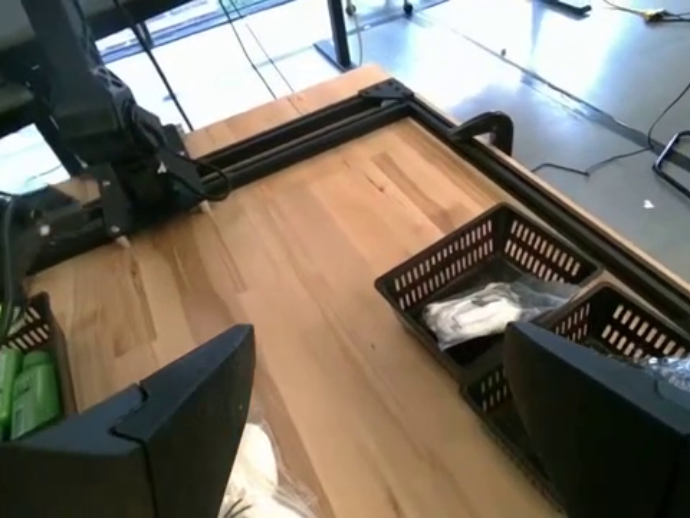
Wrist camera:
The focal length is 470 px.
**Question:** Pixel (492, 268) is less than 19 centimetres from camera, true? (Y/N)
**Answer:** N

**Question:** So how far is pixel (293, 202) from pixel (640, 255)? [cm] Roughly is fine. Spell it out.
**Answer:** thirty-seven centimetres

**Question:** Find which of pixel (312, 157) and pixel (640, 255) lies farther from the camera.
**Answer:** pixel (312, 157)

**Question:** Is pixel (293, 202) further away from the camera than pixel (237, 491)? (Y/N)
**Answer:** Y

**Question:** Is pixel (207, 219) more remote from the camera than pixel (191, 114)? (Y/N)
**Answer:** N

